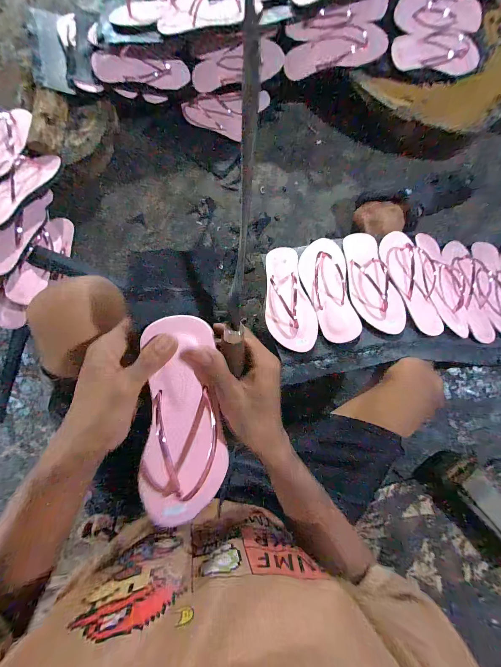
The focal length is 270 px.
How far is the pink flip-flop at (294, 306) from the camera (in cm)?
55.0
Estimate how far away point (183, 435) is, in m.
0.247
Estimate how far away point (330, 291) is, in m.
0.526
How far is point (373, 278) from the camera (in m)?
0.516
